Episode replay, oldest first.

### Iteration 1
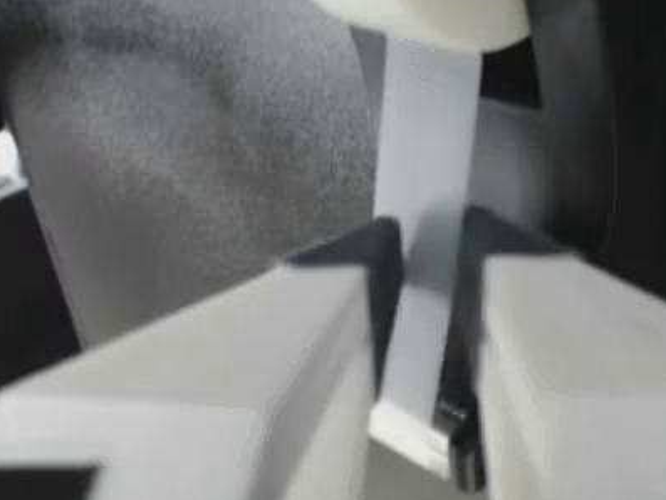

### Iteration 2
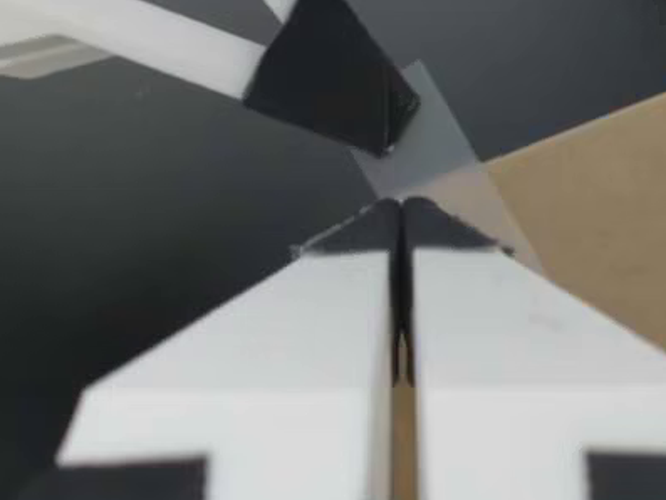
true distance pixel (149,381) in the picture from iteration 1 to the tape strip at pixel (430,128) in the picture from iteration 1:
0.087 metres
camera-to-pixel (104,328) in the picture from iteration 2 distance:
0.312 metres
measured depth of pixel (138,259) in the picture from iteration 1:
0.382 metres
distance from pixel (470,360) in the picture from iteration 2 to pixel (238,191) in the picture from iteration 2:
0.266 metres
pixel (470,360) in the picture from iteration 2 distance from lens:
0.072 metres
